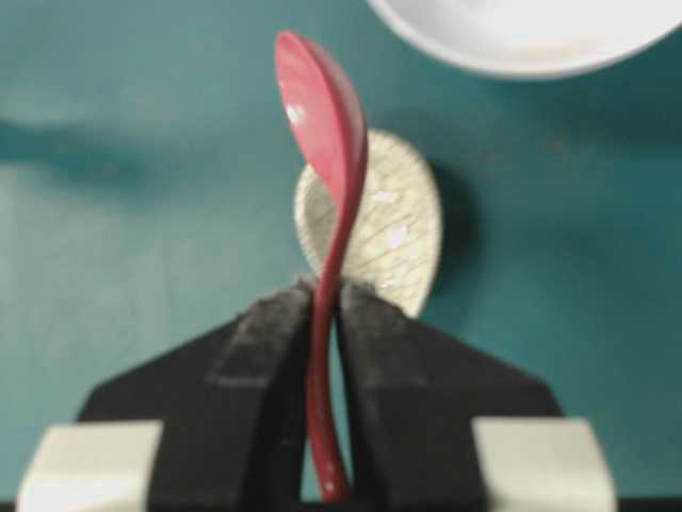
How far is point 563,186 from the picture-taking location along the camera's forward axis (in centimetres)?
28.9

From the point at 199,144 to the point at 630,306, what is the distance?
21.0cm

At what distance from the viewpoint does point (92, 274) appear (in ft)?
1.131

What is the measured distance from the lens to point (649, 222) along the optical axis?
0.277 meters

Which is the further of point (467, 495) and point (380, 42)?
point (380, 42)

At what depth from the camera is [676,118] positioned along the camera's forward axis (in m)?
0.282

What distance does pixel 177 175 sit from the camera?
1.122ft

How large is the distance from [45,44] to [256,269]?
0.185 meters

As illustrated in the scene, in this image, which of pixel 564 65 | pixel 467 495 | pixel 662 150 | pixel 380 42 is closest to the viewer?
pixel 467 495

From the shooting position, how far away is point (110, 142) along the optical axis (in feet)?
1.170

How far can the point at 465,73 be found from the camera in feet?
1.020

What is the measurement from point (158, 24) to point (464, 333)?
8.87 inches

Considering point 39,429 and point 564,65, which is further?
point 39,429

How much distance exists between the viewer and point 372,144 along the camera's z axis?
29.1cm

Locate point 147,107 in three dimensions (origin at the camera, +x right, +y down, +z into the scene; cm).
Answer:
(-9.7, -8.1, 35.4)

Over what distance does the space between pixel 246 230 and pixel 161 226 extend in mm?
45

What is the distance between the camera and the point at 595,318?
0.905 ft

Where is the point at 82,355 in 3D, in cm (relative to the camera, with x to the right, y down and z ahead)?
(-12.4, 4.4, 33.8)

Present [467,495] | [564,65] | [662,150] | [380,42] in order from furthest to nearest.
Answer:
[380,42]
[662,150]
[564,65]
[467,495]

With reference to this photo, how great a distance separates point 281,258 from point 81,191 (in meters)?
0.117

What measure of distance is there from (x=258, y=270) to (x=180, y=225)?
48 millimetres

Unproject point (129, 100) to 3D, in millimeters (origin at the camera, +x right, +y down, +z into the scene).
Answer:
(-107, -86, 358)

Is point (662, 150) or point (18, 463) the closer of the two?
point (662, 150)
